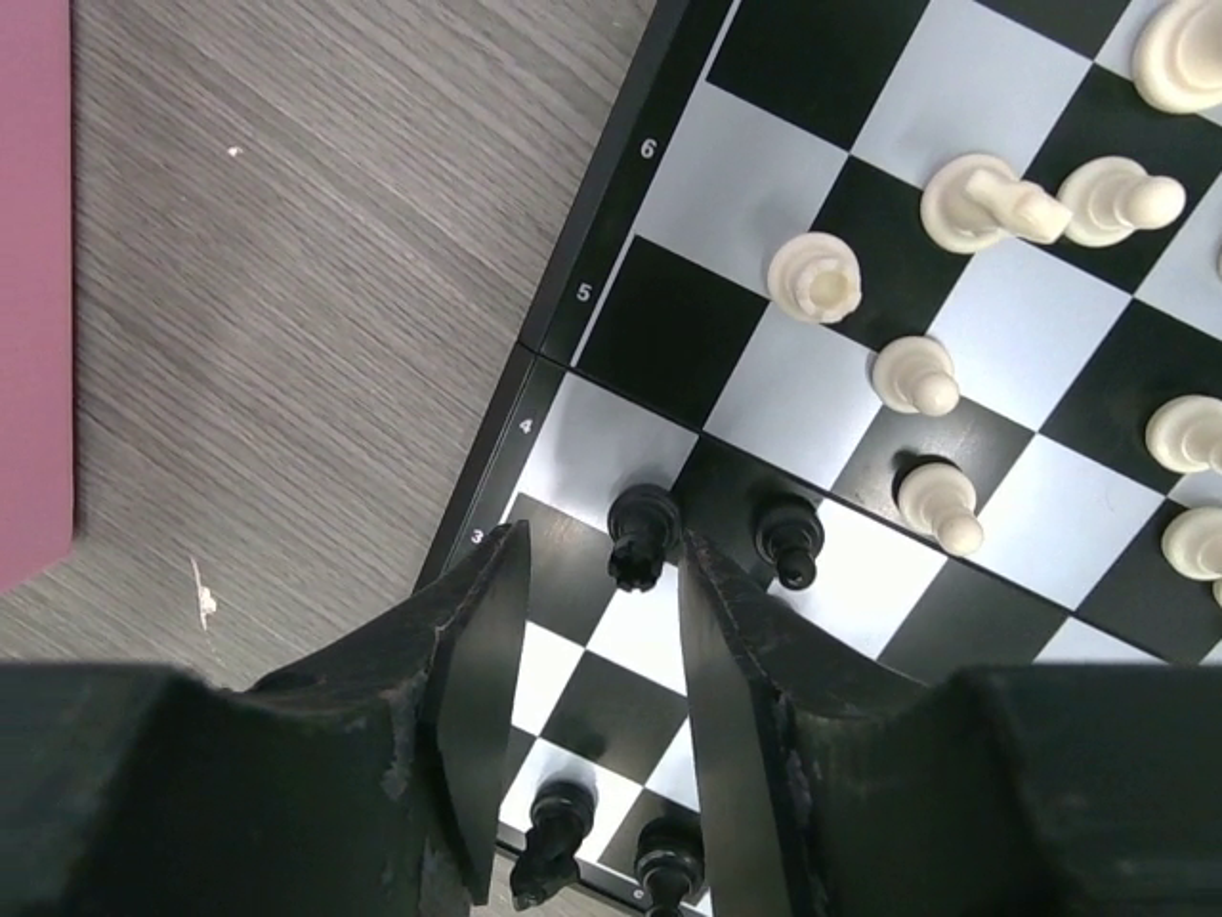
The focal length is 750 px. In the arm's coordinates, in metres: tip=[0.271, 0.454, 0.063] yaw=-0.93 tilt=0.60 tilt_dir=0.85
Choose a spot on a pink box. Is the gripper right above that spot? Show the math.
Pink box: at (35, 39)
Going straight down, the gripper lands at: (611, 519)
Error right in the image: about -0.128 m
Error up in the image: about 0.101 m
Image right, in the arm's axes = (cos(yaw), sin(yaw)) = (cos(-0.93), sin(-0.93)) = (0.598, -0.802)
Image up, in the arm's axes = (-sin(yaw), cos(yaw)) = (0.802, 0.598)
Move = error right * image right + error up * image up = -0.128 * (0.598, -0.802) + 0.101 * (0.802, 0.598) = (0.004, 0.163) m
Goal = tip + move = (0.271, 0.454) + (0.004, 0.163) = (0.275, 0.617) m
Distance to move = sqrt(0.004^2 + 0.163^2) = 0.163 m
Lined up (within 0.02 m)? 0.163 >= 0.02, so no
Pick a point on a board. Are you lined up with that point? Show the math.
Board: at (770, 123)
Going straight down, the gripper lands at: (611, 519)
Error right in the image: about 0.030 m
Error up in the image: about 0.081 m
Image right, in the arm's axes = (cos(yaw), sin(yaw)) = (cos(-0.93), sin(-0.93)) = (0.598, -0.802)
Image up, in the arm's axes = (-sin(yaw), cos(yaw)) = (0.802, 0.598)
Move = error right * image right + error up * image up = 0.030 * (0.598, -0.802) + 0.081 * (0.802, 0.598) = (0.083, 0.024) m
Goal = tip + move = (0.271, 0.454) + (0.083, 0.024) = (0.354, 0.478) m
Distance to move = sqrt(0.083^2 + 0.024^2) = 0.086 m
Lined up (within 0.02 m)? 0.086 >= 0.02, so no
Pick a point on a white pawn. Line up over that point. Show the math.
White pawn: at (913, 371)
Going straight down, the gripper lands at: (611, 519)
Error right in the image: about 0.059 m
Error up in the image: about 0.034 m
Image right, in the arm's axes = (cos(yaw), sin(yaw)) = (cos(-0.93), sin(-0.93)) = (0.598, -0.802)
Image up, in the arm's axes = (-sin(yaw), cos(yaw)) = (0.802, 0.598)
Move = error right * image right + error up * image up = 0.059 * (0.598, -0.802) + 0.034 * (0.802, 0.598) = (0.063, -0.027) m
Goal = tip + move = (0.271, 0.454) + (0.063, -0.027) = (0.334, 0.427) m
Distance to move = sqrt(0.063^2 + (-0.027)^2) = 0.069 m
Lined up before moving (within 0.02 m)? 0.069 >= 0.02, so no
